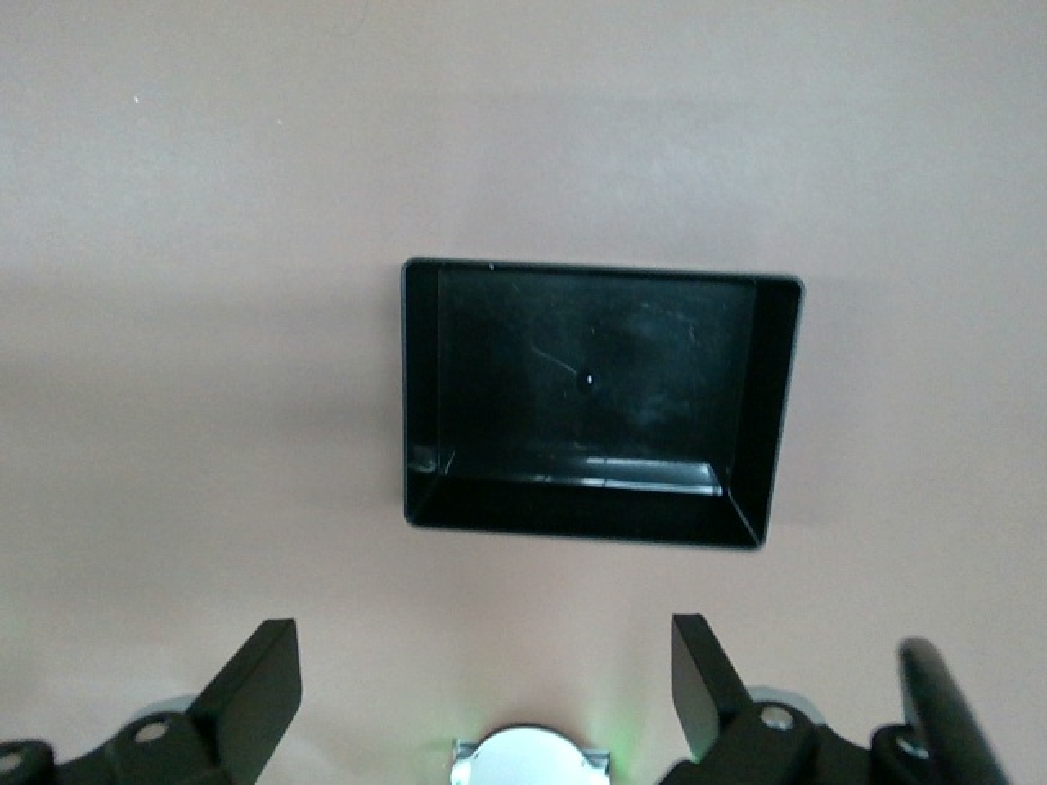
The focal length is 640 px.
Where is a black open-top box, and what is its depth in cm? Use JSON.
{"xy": [586, 401], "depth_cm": 63.8}
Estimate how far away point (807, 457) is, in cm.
63.4
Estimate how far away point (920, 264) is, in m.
0.576
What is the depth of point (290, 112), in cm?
58.5
